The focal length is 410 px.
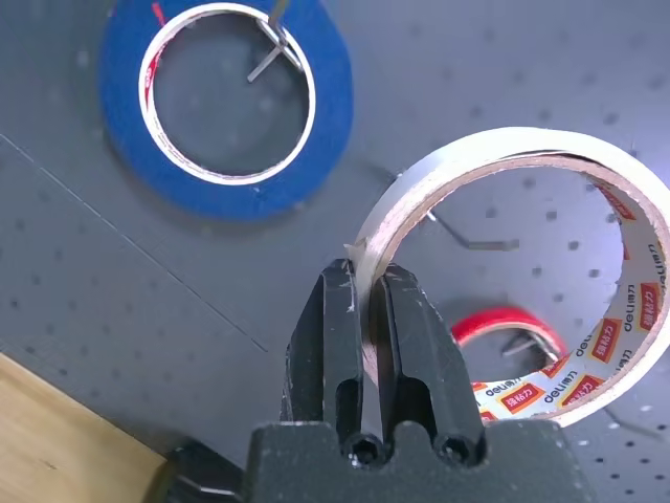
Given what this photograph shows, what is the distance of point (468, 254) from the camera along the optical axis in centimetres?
22.6

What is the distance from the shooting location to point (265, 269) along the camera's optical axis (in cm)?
22.9

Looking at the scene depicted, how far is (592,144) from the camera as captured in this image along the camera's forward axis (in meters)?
0.102

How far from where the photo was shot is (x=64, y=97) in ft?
0.645

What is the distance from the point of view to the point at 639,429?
272 millimetres

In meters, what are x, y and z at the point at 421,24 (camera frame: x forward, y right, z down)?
(0.185, 0.040, -0.100)

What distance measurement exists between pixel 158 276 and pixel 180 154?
2.85 inches

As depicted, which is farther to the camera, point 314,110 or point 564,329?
point 564,329

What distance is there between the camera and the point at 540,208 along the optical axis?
0.710 ft

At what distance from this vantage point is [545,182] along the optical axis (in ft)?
0.694

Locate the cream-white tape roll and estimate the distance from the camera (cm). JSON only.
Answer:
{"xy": [461, 168], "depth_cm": 10.1}

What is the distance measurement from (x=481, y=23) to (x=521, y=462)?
18.7cm

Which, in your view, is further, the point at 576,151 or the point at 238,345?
the point at 238,345

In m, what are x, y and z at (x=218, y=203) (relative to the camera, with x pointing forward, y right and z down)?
(0.203, -0.055, -0.022)

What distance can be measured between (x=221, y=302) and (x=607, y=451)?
0.274m

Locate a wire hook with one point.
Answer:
(476, 244)

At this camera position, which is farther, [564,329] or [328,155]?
[564,329]

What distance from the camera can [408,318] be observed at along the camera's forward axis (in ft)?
0.306

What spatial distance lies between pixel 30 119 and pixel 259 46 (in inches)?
4.64
